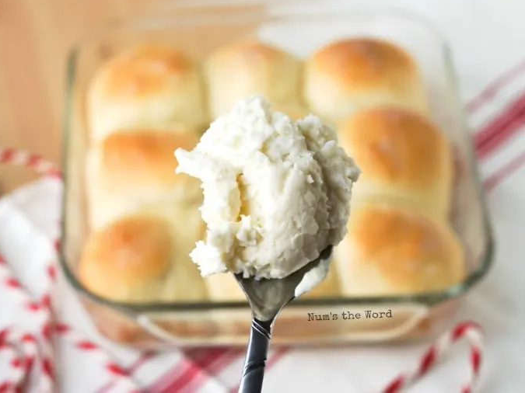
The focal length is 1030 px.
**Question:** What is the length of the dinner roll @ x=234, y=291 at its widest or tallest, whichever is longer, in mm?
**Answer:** 66

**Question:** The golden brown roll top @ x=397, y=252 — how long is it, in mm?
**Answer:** 64

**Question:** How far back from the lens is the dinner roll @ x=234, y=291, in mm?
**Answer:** 519

